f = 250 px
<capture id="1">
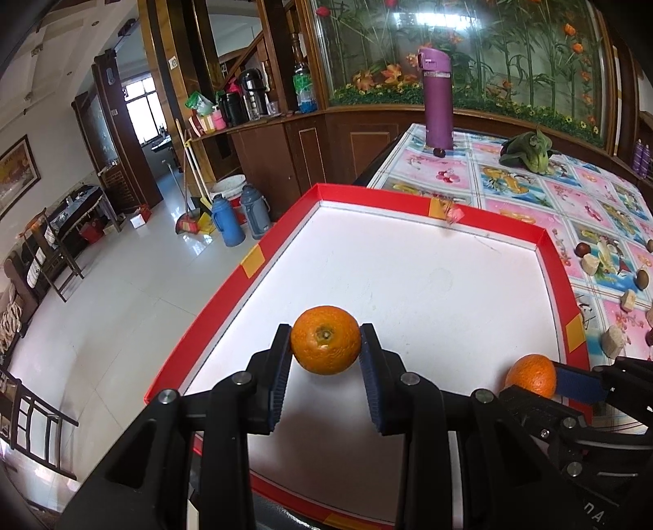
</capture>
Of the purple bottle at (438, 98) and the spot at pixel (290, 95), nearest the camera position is the purple bottle at (438, 98).
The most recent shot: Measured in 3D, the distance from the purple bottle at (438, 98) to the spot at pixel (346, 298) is 45.7 centimetres.
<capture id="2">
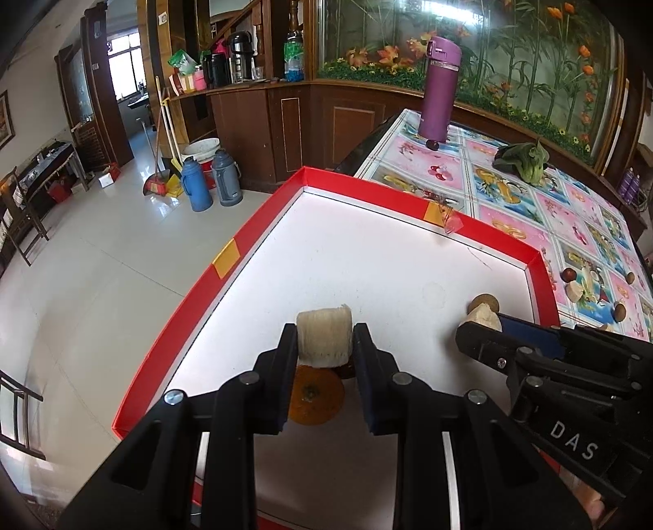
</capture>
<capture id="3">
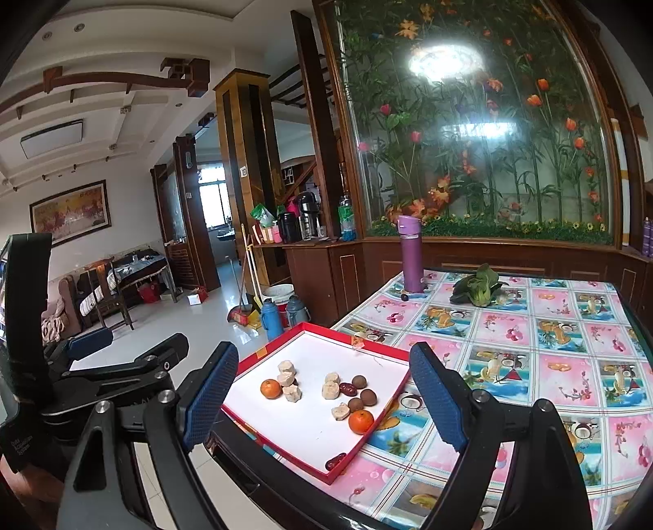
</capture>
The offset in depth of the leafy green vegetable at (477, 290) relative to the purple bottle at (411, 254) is -14.8 centimetres.
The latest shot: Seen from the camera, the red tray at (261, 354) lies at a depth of 45.8 centimetres.
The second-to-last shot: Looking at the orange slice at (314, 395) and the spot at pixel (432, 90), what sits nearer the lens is the orange slice at (314, 395).
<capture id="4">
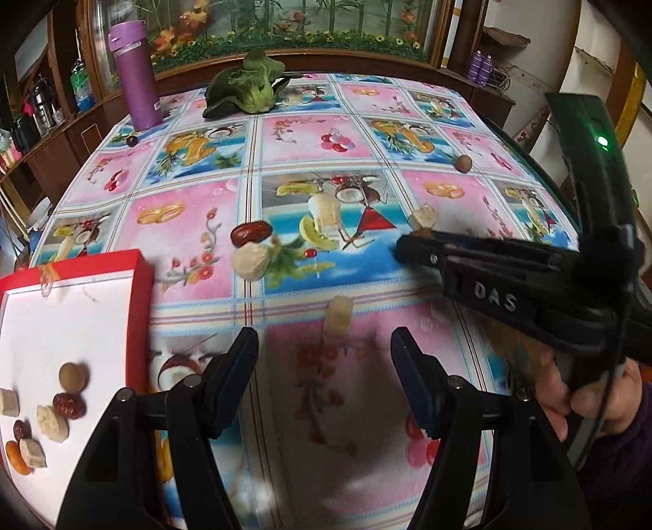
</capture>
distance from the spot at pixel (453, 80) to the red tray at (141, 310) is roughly 158.3 centimetres
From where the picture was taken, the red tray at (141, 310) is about 13.1 centimetres away.
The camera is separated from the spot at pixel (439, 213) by 21.7 centimetres.
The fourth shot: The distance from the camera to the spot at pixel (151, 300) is 15.0 centimetres.
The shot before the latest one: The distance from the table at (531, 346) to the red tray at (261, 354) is 53.2 centimetres.
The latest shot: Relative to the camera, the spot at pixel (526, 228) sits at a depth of 22.5 centimetres.
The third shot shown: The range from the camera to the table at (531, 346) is 34.9 centimetres.
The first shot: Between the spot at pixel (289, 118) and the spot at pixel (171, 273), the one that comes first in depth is the spot at pixel (289, 118).
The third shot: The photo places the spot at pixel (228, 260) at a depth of 470.8 centimetres.
